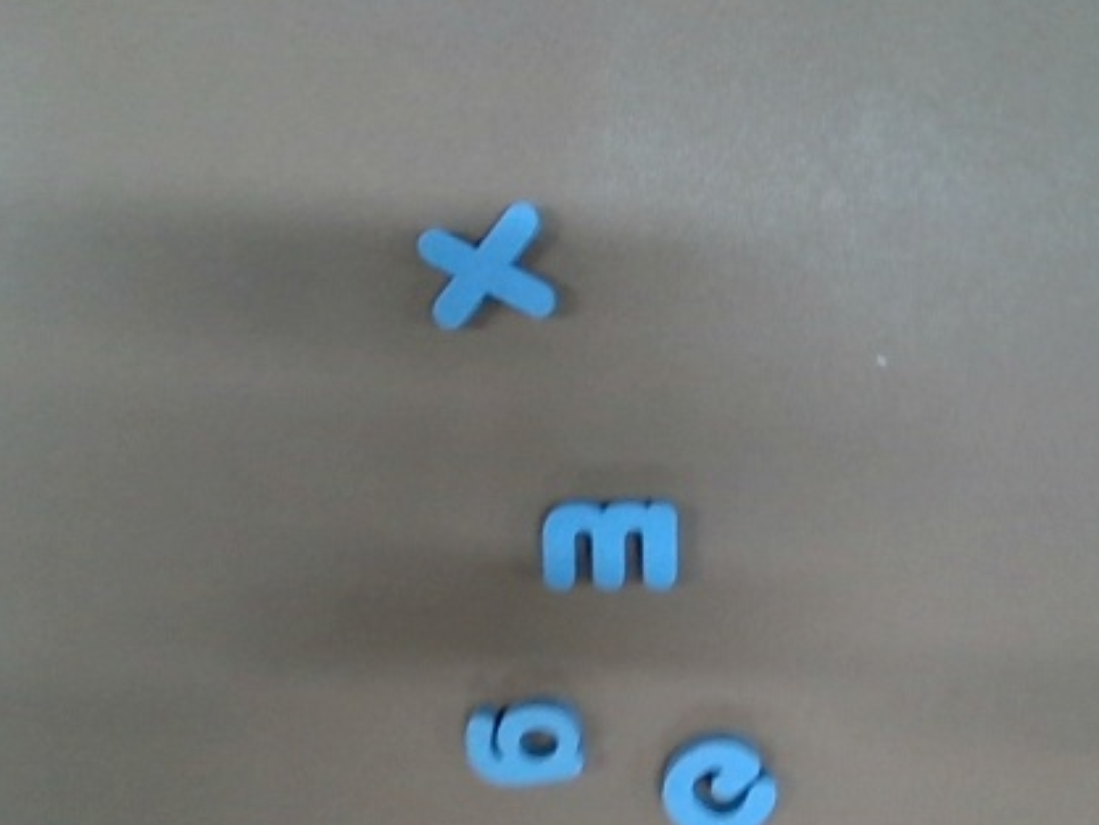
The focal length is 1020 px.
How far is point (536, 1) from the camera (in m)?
0.25
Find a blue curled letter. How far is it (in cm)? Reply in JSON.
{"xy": [528, 744], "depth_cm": 30.2}
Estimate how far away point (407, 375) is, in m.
0.28
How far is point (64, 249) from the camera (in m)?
0.28
